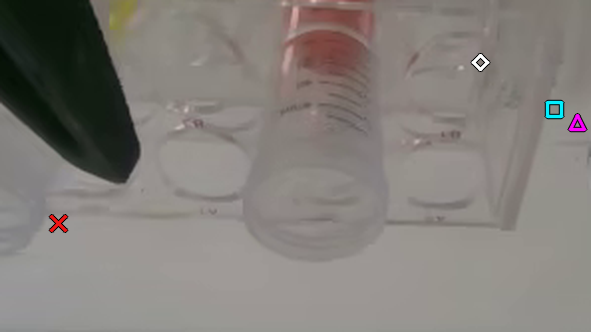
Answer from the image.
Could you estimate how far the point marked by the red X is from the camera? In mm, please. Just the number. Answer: 345
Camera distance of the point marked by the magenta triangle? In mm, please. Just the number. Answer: 268
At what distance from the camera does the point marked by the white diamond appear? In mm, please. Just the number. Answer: 250
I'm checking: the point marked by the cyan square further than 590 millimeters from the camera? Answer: no
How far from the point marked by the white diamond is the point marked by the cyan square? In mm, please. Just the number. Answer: 45
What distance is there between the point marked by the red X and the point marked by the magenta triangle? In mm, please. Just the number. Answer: 253
